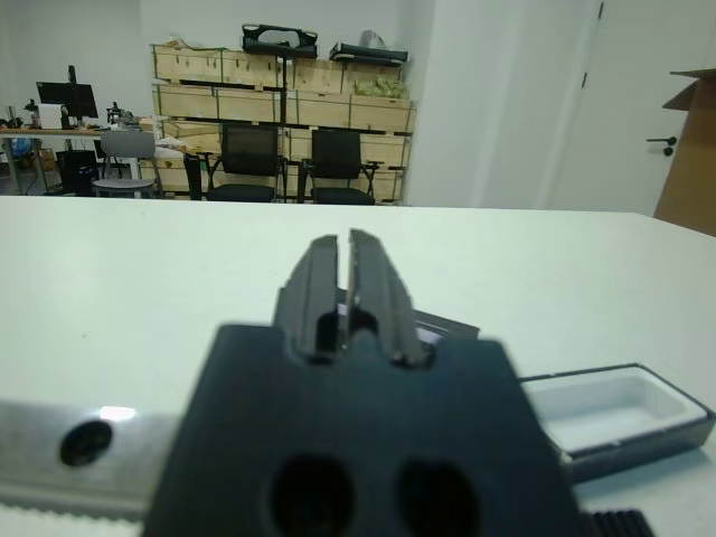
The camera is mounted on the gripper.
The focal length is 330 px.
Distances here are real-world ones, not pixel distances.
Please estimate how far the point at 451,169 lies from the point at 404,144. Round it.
45 centimeters
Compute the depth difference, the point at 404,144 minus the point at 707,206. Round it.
138 centimeters
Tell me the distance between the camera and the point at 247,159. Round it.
251 centimeters
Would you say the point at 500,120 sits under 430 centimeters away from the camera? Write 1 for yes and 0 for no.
1
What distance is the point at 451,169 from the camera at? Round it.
279 centimeters
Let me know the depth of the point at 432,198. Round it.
288 centimeters
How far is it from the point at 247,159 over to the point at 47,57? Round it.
230 centimeters
